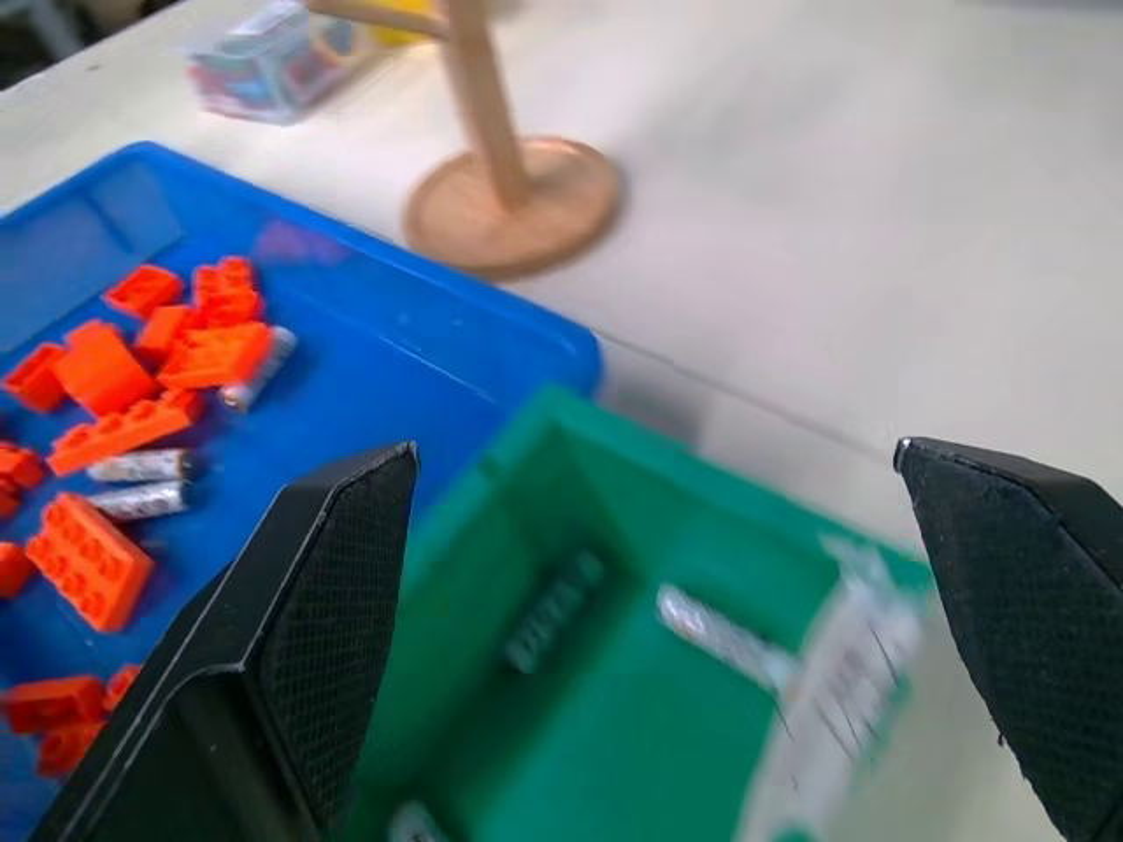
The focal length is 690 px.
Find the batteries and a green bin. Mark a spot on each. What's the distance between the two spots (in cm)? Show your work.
Batteries: at (143, 463), depth ≈ 30.5 cm
Green bin: at (579, 739), depth ≈ 21.2 cm
Difference in the image plane ≈ 20.6 cm
Depth difference = 30.5 - 21.2 = 9.3 cm
Straight-line distance = √(difference in the image plane² + depth difference²) = √(20.6² + 9.3²) = 22.6 cm
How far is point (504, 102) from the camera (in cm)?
37.4
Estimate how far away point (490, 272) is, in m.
0.368
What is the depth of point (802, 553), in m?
0.174
